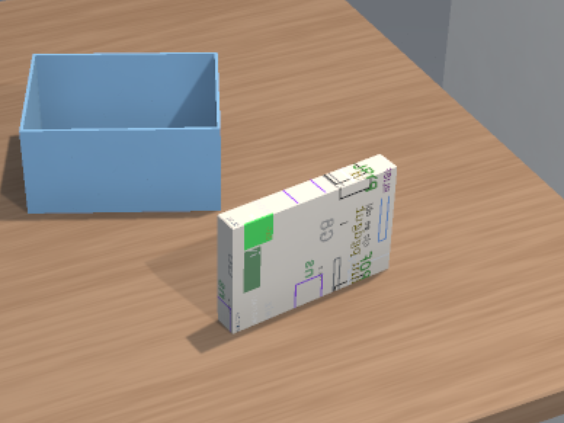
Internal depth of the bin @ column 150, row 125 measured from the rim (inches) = 3.2
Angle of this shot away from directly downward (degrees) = 54
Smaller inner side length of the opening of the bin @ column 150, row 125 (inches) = 4.8
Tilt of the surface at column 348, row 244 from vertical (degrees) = 0
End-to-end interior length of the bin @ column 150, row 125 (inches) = 6.3
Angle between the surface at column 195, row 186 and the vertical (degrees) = 0
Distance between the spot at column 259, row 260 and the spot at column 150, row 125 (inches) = 11.7
